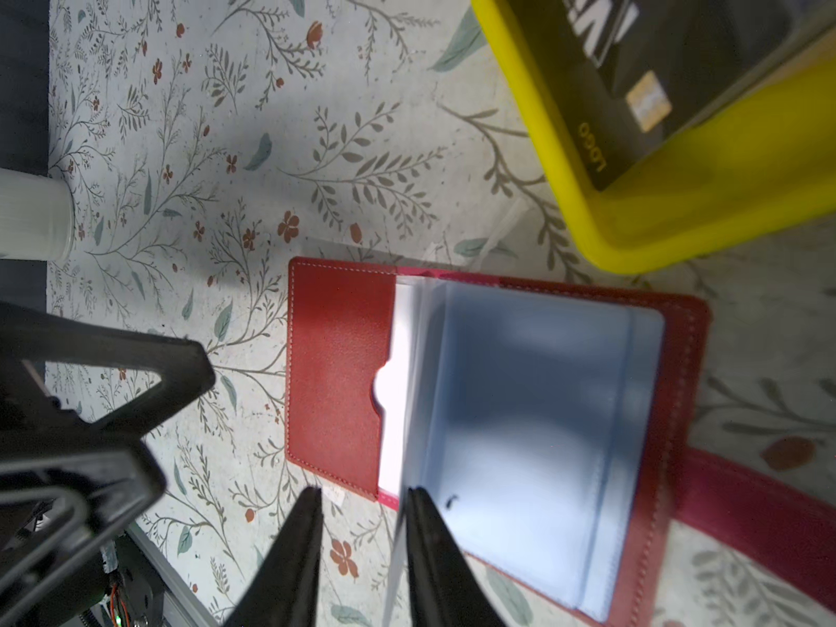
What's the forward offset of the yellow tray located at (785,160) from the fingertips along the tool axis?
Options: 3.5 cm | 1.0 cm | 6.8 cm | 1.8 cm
3.5 cm

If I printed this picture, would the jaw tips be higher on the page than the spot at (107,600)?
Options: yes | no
yes

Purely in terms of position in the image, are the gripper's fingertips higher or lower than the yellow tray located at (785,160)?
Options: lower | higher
lower

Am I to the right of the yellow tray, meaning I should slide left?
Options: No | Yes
No

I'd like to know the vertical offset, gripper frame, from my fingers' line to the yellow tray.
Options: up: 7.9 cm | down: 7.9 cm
up: 7.9 cm

